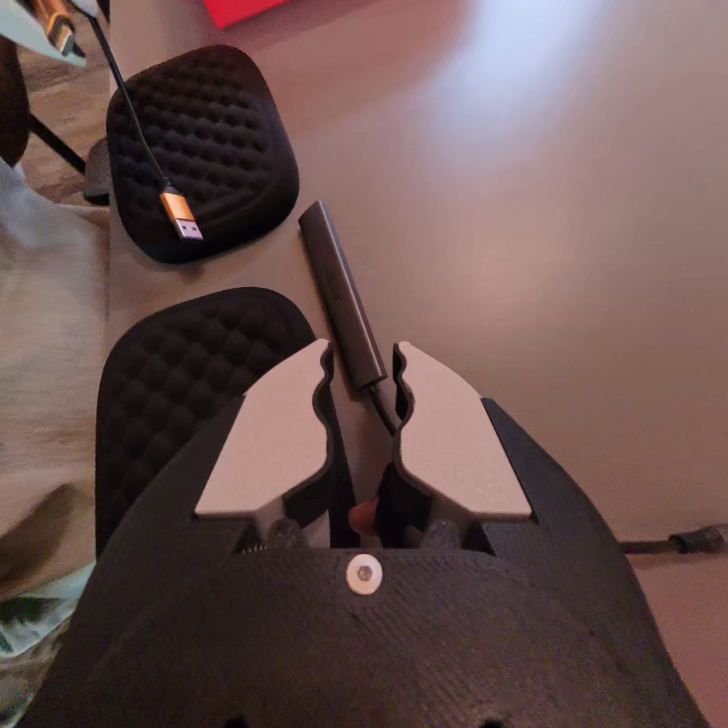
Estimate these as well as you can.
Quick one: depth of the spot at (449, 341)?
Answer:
6.8in
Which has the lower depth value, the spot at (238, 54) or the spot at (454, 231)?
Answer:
the spot at (454, 231)
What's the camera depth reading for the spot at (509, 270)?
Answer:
7.1in
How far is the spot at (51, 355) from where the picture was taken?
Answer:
7.5in
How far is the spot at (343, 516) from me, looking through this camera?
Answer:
5.6in
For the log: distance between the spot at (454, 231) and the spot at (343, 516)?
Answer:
6.9in
